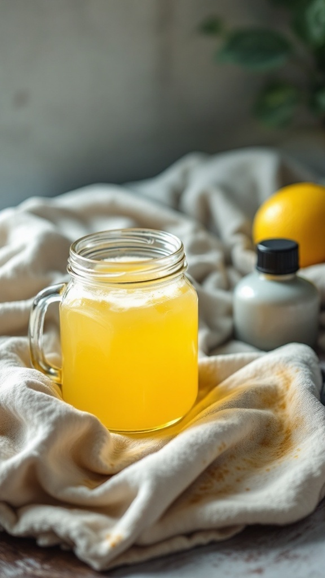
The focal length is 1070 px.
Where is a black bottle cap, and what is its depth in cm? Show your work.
Position in the image: (277, 257)
Edge pixels: (257, 255), (298, 257)
Span in the image = √((298 − 257)² + (257 − 255)²) = 41 px
Physical span ≈ 2.8 cm
Distance from the camera = focal length × physical span / span in the image = 1070 × 2.8 / 41 = 73.1 cm
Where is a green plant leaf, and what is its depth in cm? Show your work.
Position in the image: (255, 49)
Edge pixels: (220, 48), (291, 50)
Span in the image = √((291 − 220)² + (50 − 48)²) = 71 px
Physical span ≈ 6.9 cm
Distance from the camera = focal length × physical span / span in the image = 1070 × 6.9 / 71 = 104.0 cm
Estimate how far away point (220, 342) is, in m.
0.762
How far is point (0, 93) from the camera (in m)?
0.939
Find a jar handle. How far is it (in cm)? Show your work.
Position in the image: (39, 329)
Edge pixels: (42, 372), (45, 288)
Span in the image = √((45 − 42)² + (372 − 288)²) = 84 px
Physical span ≈ 5.3 cm
Distance from the camera = focal length × physical span / span in the image = 1070 × 5.3 / 84 = 67.5 cm
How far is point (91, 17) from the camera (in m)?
0.976
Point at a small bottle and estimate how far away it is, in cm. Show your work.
Position in the image: (276, 300)
Edge pixels: (275, 347), (277, 239)
Span in the image = √((277 − 275)² + (347 − 239)²) = 108 px
Physical span ≈ 7.5 cm
Distance from the camera = focal length × physical span / span in the image = 1070 × 7.5 / 108 = 74.3 cm
